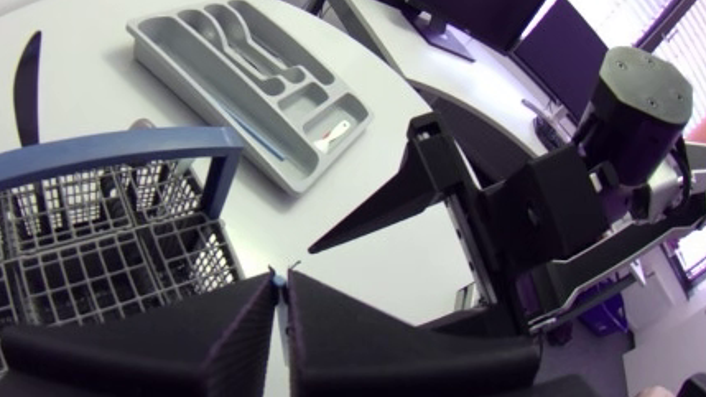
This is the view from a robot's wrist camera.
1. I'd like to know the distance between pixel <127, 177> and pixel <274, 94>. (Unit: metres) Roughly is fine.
0.35 metres
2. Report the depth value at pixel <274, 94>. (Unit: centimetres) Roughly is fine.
56 centimetres
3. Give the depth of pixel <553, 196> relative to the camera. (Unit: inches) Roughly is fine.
5 inches
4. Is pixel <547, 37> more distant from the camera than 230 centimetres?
no
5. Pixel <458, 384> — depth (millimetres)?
40 millimetres
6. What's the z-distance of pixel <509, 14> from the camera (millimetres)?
1300 millimetres
